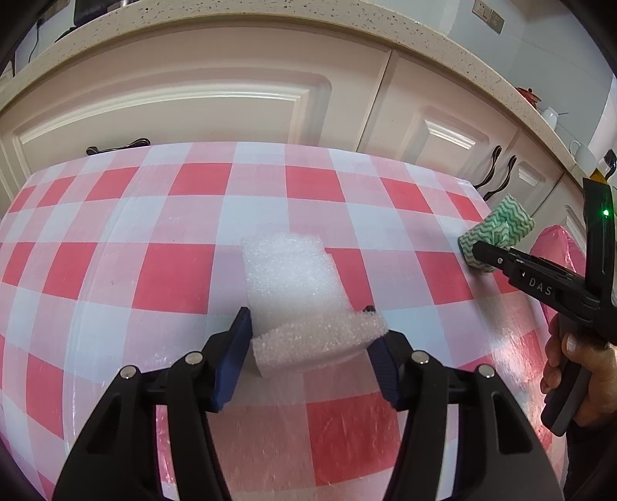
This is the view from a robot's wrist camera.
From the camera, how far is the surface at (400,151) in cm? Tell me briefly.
It's about 31.6cm away.
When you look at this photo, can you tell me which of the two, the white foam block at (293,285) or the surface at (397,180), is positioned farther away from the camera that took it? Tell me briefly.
The more distant is the surface at (397,180).
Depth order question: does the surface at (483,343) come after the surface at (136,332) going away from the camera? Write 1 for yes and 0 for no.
1
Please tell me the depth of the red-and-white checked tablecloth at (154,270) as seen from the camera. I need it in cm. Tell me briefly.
Looks like 14.5cm.
